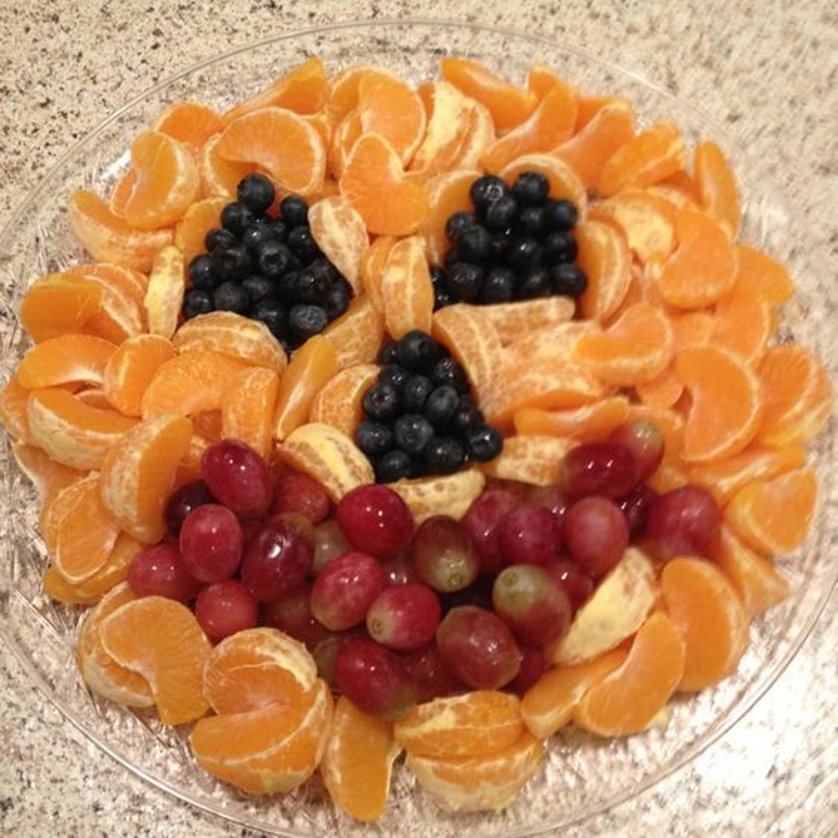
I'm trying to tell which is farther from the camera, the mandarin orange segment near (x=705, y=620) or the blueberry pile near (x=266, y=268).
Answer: The blueberry pile
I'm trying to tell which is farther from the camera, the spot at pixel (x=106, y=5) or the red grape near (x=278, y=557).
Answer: The spot at pixel (x=106, y=5)
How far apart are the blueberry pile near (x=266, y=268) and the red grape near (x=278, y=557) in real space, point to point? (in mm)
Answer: 111 mm
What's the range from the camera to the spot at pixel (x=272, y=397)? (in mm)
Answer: 452 mm
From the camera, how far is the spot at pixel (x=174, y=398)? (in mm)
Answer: 453 mm
